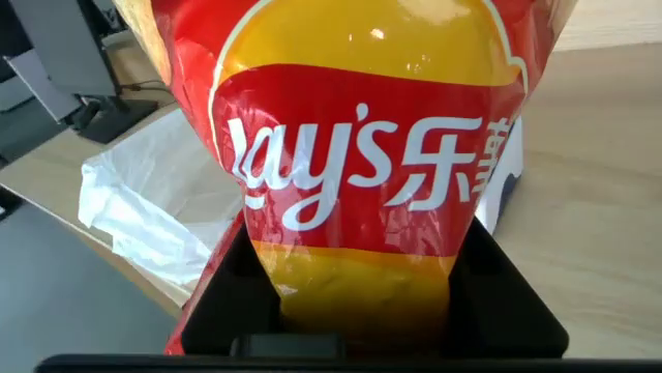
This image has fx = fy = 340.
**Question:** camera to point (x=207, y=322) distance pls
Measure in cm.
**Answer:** 7.0 cm

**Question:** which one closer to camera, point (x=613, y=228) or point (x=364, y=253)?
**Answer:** Point (x=364, y=253)

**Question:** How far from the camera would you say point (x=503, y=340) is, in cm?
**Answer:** 6.5 cm

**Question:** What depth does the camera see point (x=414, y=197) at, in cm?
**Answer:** 6.5 cm

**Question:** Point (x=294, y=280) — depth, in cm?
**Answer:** 7.2 cm

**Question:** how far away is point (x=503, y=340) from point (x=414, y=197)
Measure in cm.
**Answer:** 3.2 cm

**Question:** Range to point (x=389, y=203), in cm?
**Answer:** 6.5 cm

